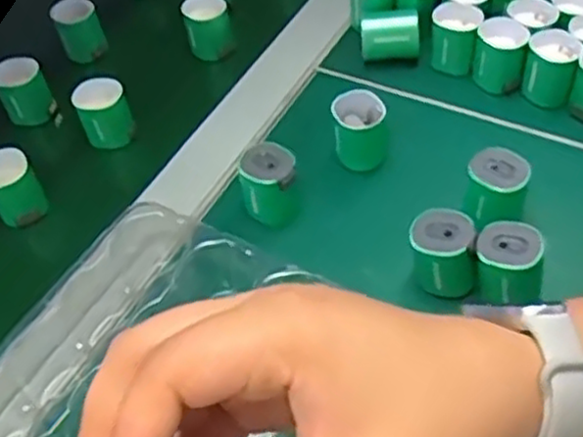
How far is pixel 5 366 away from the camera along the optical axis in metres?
0.322

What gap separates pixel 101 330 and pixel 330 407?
0.198 meters

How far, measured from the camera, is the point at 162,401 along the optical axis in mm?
197

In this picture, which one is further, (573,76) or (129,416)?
(573,76)

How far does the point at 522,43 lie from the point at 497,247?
162mm

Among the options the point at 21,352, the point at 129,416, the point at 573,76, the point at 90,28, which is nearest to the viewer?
the point at 129,416

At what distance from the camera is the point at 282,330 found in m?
0.200

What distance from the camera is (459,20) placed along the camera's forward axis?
1.532 ft

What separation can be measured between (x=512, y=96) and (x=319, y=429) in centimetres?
30.9

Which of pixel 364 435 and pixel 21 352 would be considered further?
pixel 21 352

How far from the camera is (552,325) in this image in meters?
0.233

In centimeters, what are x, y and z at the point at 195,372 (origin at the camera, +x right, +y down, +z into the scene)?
(-2.6, 4.1, 19.6)

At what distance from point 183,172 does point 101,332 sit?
0.118m

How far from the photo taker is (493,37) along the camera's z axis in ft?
1.481

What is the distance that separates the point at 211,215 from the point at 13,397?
0.141 m

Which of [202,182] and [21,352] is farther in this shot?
[202,182]

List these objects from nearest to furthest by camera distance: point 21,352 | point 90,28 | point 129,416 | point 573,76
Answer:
point 129,416 < point 21,352 < point 573,76 < point 90,28

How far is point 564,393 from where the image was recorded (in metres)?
0.226

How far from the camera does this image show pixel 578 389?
0.747 feet

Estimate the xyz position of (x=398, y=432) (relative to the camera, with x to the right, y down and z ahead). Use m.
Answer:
(0.030, 0.059, 0.203)

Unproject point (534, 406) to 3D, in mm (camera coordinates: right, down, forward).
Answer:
(74, 57, 225)

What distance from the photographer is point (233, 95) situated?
0.448 metres

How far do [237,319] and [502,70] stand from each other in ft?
1.001
